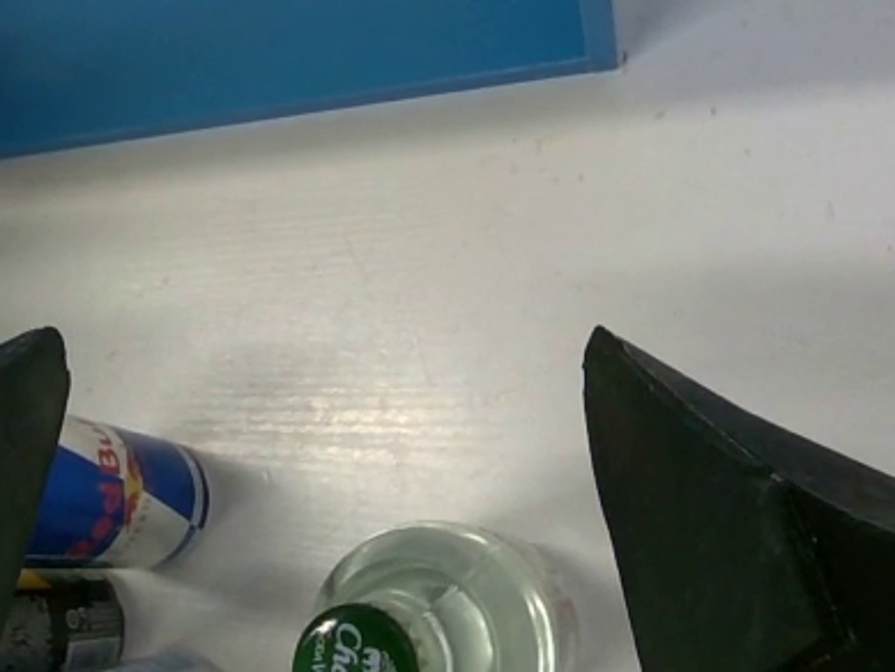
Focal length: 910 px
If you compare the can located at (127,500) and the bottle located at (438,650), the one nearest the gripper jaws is the bottle.
